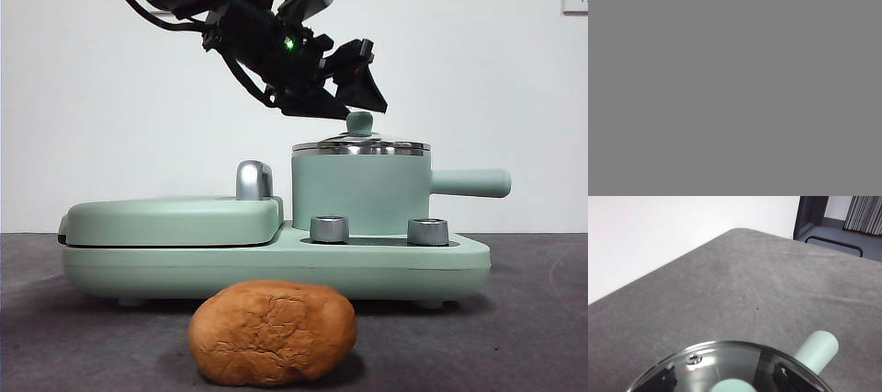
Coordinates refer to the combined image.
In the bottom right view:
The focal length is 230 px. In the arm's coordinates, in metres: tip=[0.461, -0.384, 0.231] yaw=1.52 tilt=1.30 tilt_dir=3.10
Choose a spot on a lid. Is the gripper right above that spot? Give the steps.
Lid: pixel (712, 364)
Where the gripper would land: (727, 378)
Gap right in the image ≈ -0.015 m
Gap up in the image ≈ 0.052 m
Image right, in the arm's axes = (cos(yaw), sin(yaw)) = (cos(1.52), sin(1.52)) = (0.051, 0.999)
Image up, in the arm's axes = (-sin(yaw), cos(yaw)) = (-0.999, 0.051)
Move = gap right · image right + gap up · image up = -0.015 · (0.051, 0.999) + 0.052 · (-0.999, 0.051) = (-0.053, -0.012) m
Goal = tip + move = (0.461, -0.384) + (-0.053, -0.012) = (0.408, -0.396) m
Distance to move = √((-0.053)² + (-0.012)²) = 0.054 m
Lined up (within 0.02 m)? 0.054 ≥ 0.02, so no
